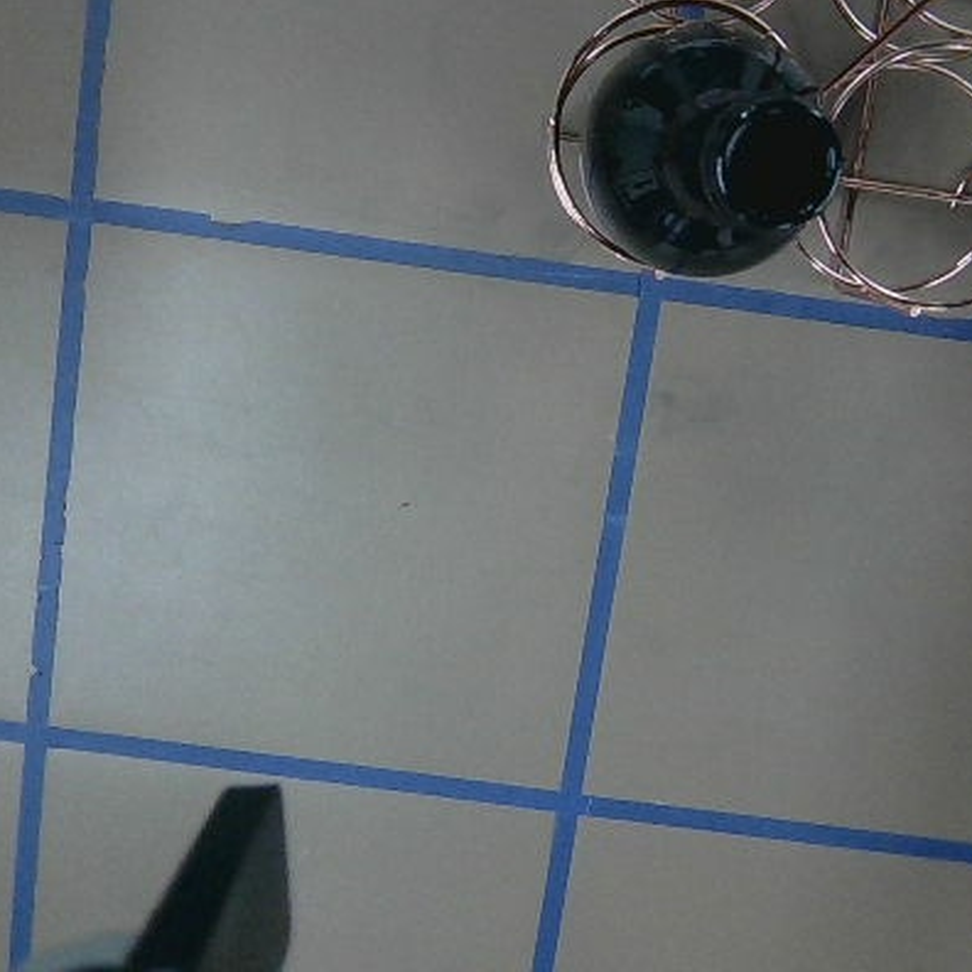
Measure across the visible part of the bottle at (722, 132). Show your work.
Real size ≈ 7.0 cm
Edges: (614, 241), (793, 63)
Size in the image = sqrt((793 - 614)^2 + (241 - 63)^2) = 252 px
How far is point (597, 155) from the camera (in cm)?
32.4
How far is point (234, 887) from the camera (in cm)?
12.1
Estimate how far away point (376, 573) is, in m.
0.505
